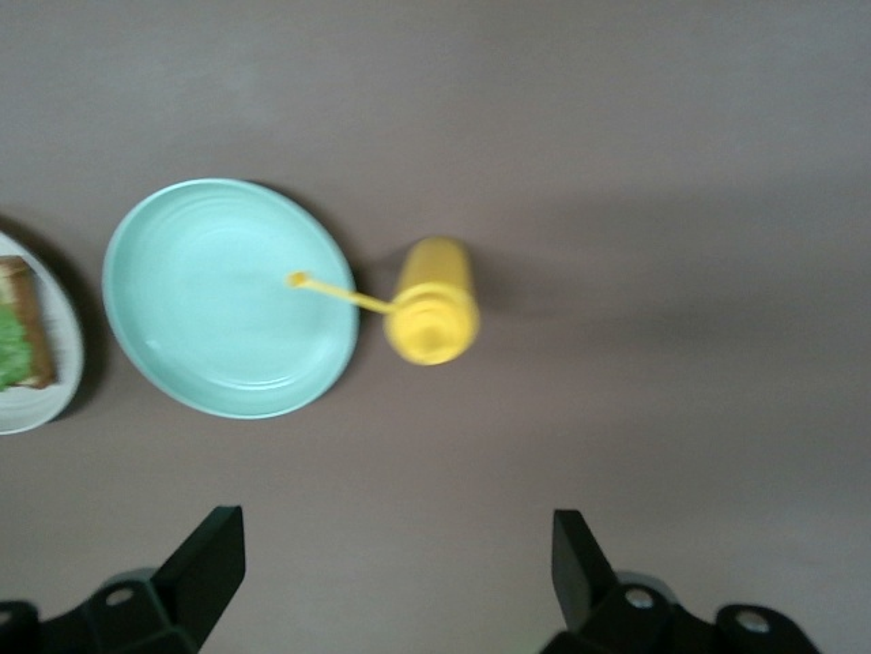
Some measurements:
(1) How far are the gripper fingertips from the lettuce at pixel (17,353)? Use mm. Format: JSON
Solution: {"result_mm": 433}
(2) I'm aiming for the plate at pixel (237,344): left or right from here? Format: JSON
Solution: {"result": "left"}
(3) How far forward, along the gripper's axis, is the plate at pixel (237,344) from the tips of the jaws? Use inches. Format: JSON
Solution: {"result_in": 11.4}
